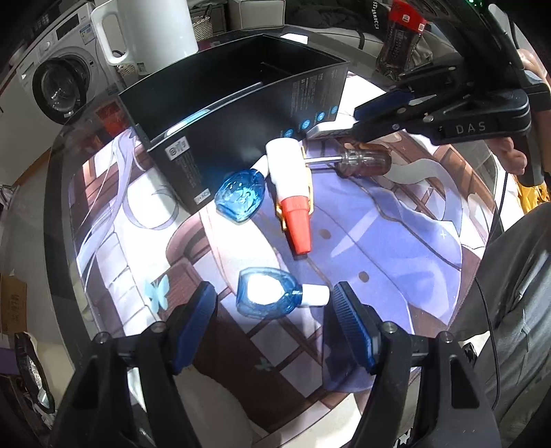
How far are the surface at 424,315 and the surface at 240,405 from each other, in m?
0.150 m.
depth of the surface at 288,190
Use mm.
135 mm.
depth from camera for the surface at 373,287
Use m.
0.135 m.
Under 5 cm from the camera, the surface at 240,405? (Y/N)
N.
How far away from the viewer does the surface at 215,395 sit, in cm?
10.4 cm.
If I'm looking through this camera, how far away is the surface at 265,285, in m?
0.108 m.
